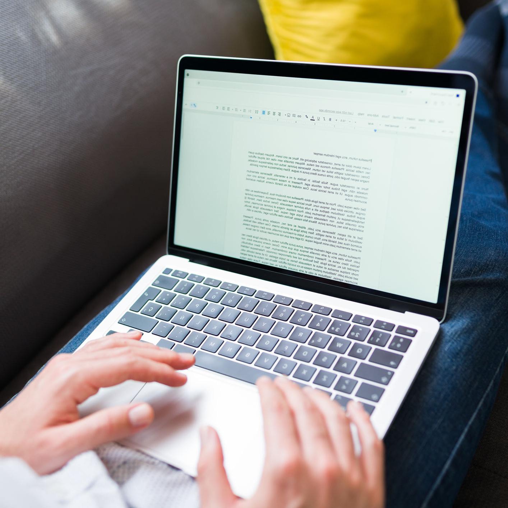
The screen bezel — how wide is it in reality? Measure in cm. Answer: 27.6
Would a 20 centimetres slot accommodate the laptop computer widthwise? Answer: No
